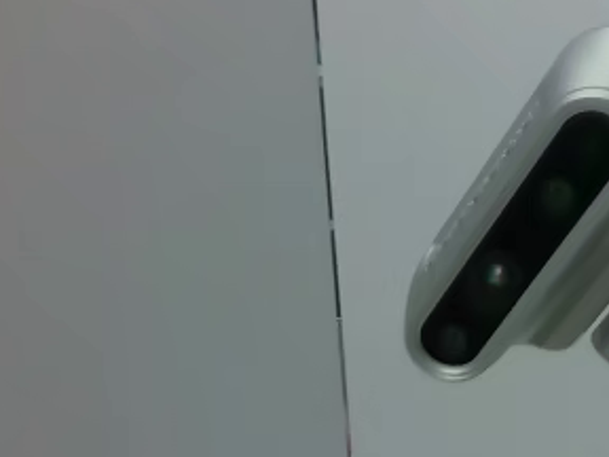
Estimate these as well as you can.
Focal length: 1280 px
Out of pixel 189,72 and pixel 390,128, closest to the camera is pixel 189,72.
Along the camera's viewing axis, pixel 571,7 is 0.858 m out.
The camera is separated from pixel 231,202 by 0.791 m.
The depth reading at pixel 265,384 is 0.799 m.
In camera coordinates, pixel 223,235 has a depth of 0.777 m.
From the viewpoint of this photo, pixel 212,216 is 0.766 m away.
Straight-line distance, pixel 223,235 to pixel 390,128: 0.183 m.
